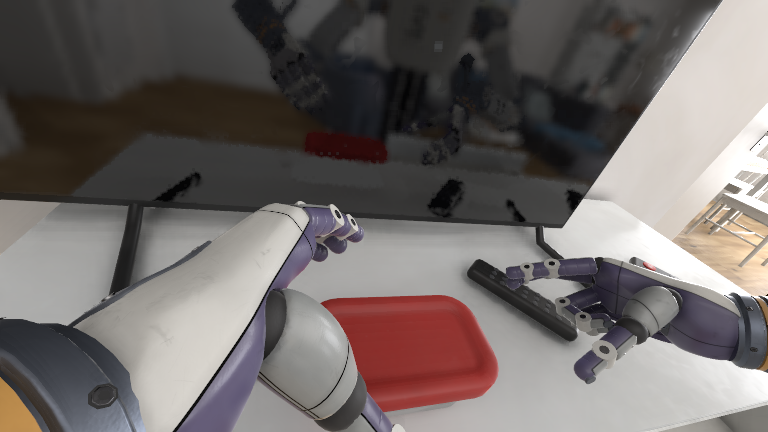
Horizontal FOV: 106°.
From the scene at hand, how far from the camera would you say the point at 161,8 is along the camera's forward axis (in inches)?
10.34

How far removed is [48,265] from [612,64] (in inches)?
28.25

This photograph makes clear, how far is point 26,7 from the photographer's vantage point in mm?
245

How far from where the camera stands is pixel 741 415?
57.1cm

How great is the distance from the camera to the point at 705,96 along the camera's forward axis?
72.8 cm

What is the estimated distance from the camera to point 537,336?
15.12 inches

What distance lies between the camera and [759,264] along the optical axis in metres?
2.624

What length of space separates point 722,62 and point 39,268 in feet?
4.202

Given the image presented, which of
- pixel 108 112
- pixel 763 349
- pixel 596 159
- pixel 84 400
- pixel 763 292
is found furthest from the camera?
pixel 763 292

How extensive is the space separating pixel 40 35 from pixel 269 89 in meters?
0.189

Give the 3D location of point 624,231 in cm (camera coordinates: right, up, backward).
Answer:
(58.7, -3.8, -71.2)

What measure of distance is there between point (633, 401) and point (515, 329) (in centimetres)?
14.0

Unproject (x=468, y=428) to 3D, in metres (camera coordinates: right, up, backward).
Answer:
(0.080, -0.200, -0.275)

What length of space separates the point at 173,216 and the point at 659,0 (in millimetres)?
688

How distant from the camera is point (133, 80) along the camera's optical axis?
289 millimetres

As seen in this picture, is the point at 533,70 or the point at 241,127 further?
the point at 533,70

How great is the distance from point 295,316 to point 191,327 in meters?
0.030

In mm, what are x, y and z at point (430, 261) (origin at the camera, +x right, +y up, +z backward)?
(73, -72, -461)

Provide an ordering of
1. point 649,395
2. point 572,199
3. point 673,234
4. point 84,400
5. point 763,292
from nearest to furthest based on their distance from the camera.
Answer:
point 84,400, point 649,395, point 572,199, point 673,234, point 763,292

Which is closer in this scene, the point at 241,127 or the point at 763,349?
the point at 763,349

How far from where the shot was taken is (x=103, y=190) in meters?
0.346

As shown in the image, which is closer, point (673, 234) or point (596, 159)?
point (596, 159)

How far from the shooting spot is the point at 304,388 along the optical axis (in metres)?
0.093
